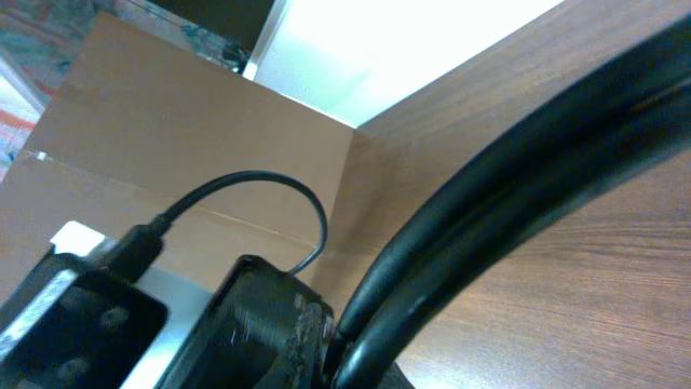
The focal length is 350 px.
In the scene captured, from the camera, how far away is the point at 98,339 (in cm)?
12.3

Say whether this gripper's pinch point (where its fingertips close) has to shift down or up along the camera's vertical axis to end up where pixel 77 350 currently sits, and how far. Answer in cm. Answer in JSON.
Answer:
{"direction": "down", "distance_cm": 1.8}

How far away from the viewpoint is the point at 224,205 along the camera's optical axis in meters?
0.951

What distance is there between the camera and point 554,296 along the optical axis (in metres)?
0.406

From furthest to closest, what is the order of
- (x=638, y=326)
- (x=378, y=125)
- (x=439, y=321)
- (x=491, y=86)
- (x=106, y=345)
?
1. (x=378, y=125)
2. (x=491, y=86)
3. (x=439, y=321)
4. (x=638, y=326)
5. (x=106, y=345)

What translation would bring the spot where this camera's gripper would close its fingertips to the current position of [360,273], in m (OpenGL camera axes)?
(0.041, -0.151, -0.721)

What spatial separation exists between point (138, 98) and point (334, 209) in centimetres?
60.9

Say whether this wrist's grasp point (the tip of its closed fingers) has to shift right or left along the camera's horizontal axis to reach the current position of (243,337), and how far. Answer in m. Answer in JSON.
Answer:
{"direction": "left", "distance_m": 0.042}

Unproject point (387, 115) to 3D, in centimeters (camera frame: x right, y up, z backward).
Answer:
(12.4, 22.1, -98.3)

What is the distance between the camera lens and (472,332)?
49.1 centimetres

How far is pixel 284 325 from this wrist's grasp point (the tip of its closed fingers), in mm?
61

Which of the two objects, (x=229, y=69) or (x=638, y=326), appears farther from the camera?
(x=229, y=69)

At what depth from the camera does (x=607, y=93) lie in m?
0.043

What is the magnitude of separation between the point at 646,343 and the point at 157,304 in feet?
1.337

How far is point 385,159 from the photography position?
89.8 cm

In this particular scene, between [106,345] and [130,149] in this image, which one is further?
[130,149]

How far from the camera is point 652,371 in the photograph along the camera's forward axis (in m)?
0.310

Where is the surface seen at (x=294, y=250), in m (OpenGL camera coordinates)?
(-0.140, -0.162, -1.016)

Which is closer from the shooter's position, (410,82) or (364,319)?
(364,319)

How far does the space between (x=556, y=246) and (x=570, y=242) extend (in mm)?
18

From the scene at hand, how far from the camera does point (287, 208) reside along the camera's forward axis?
1.027m

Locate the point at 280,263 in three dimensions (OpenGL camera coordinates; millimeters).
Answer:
(-177, -195, -993)

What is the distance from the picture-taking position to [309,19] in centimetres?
75.1

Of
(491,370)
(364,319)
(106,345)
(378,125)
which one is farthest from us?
(378,125)

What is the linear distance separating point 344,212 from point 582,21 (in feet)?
2.237

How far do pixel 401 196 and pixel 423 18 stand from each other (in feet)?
1.173

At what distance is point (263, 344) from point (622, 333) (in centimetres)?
36.6
